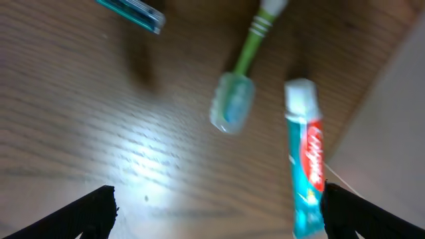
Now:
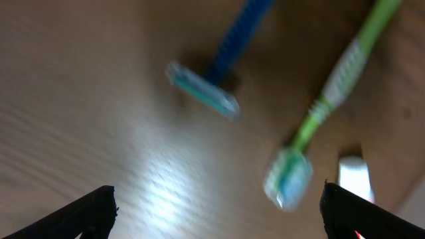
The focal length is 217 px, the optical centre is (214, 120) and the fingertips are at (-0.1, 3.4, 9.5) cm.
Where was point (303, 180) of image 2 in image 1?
[246, 99]
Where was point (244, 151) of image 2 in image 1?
[184, 80]
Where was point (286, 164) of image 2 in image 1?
[229, 88]
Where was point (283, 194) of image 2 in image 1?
[227, 119]
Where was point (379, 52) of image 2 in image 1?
out of view
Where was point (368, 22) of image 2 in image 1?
out of view
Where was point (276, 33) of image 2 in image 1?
out of view
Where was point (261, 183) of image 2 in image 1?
[207, 114]
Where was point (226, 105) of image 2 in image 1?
[150, 19]
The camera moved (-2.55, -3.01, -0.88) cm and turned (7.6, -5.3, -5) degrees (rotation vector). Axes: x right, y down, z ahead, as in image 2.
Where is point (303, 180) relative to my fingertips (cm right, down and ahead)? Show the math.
In image 1: (246, 99)
Lens distortion: small
With the camera's turn undone = (246, 99) rotated by (-7.6, 5.3, 5) degrees = (267, 132)
Shift in y = 132 - 180 = -48 px
Pixels from centre = 132 - 120 = 12 px
Depth = (focal length * move down - pixels from centre * move ahead) / shift = (217 * (-3.01) - 12 * (-0.88)) / (-48) = (-653.17 - (-10.56)) / (-48) = -642.61 / (-48) = 13.4 cm
Right of the camera = (x - centre x) * depth / focal length = (303 - 214) * 13.4 / 217 = 5.5 cm
Down from the camera = (y - centre y) * depth / focal length = (180 - 120) * 13.4 / 217 = 3.7 cm
From the fingertips = (right, down, depth) - fingertips = (5.5, 3.7, 13.4) - (-0.1, 3.4, 9.5) = (5.6, 0.3, 3.9) cm
Between the fingers? no
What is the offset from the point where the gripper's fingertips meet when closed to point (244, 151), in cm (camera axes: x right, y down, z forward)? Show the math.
In image 1: (184, 80)
Lens distortion: small
With the camera's turn undone = (184, 80) rotated by (-7.6, 5.3, 5) degrees = (207, 108)
Shift in y = 108 - 151 = -43 px
Pixels from centre = 108 - 120 = -12 px
Depth = (focal length * move down - pixels from centre * move ahead) / shift = (217 * (-3.01) - (-12) * (-0.88)) / (-43) = (-653.17 - 10.56) / (-43) = -663.73 / (-43) = 15.4 cm
Right of the camera = (x - centre x) * depth / focal length = (244 - 214) * 15.4 / 217 = 2.1 cm
Down from the camera = (y - centre y) * depth / focal length = (151 - 120) * 15.4 / 217 = 2.2 cm
From the fingertips = (right, down, depth) - fingertips = (2.1, 2.2, 15.4) - (-0.1, 3.4, 9.5) = (2.2, -1.2, 5.9) cm
Between the fingers? no
